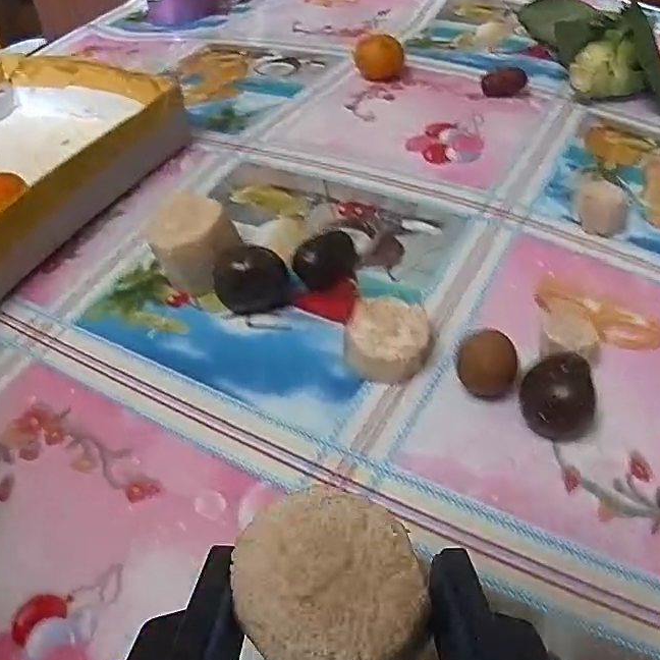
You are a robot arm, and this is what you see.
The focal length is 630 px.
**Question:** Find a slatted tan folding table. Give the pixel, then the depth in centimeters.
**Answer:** There isn't a slatted tan folding table in this view.

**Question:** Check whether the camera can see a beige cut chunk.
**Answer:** yep

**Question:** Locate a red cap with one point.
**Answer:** I don't see any red cap in this image.

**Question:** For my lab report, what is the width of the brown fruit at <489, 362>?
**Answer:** Just about 2 centimetres.

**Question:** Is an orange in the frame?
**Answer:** yep

